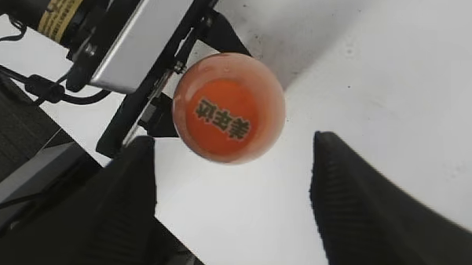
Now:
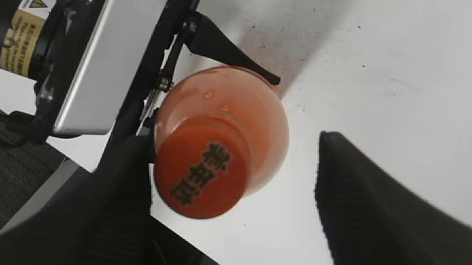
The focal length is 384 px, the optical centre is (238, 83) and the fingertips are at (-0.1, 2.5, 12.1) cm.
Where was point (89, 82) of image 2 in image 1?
[128, 46]
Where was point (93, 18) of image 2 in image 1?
out of view
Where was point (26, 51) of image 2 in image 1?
[65, 17]
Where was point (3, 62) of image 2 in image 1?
[42, 24]
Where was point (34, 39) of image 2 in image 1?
[74, 8]
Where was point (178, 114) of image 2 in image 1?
[199, 83]
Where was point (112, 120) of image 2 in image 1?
[138, 82]
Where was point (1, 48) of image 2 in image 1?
[44, 11]
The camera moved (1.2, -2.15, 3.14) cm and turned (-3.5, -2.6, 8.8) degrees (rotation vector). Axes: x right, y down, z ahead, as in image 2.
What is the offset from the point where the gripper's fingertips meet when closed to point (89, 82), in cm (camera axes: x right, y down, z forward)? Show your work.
Same point in image 1: (128, 46)
Lens distortion: small
With the camera's turn undone = (128, 46) rotated by (3.5, 2.6, -8.8) degrees = (140, 39)
Parallax in x = 140 - 89 = 51 px
Pixels from centre = 140 - 238 = -98 px
Depth = (focal length × move right - pixels from centre × move ahead) / parallax = (384 × 1.2 - (-98) × 3.14) / 51 = (460.8 - (-307.72)) / 51 = 768.52 / 51 = 15.1 cm
Right of the camera = (x - centre x) × depth / focal length = (89 - 238) × 15.1 / 384 = -5.9 cm
Down from the camera = (y - centre y) × depth / focal length = (82 - 83) × 15.1 / 384 = 0.0 cm
Offset = (right, down, depth) - fingertips = (-5.9, 0.0, 15.1) - (-0.1, 2.5, 12.1) = (-5.8, -2.5, 3.0) cm
Between the fingers? no
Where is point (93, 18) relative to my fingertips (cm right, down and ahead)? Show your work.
Same point in image 1: out of view, so can't triangulate
Depth ≈ 15.2 cm
Right of the camera = (x - centre x) × depth / focal length = (93 - 238) × 15.2 / 384 = -5.7 cm
Down from the camera = (y - centre y) × depth / focal length = (18 - 83) × 15.2 / 384 = -2.6 cm
Offset = (right, down, depth) - fingertips = (-5.7, -2.6, 15.2) - (-0.1, 2.5, 12.1) = (-5.6, -5.1, 3.1) cm
Between the fingers? no
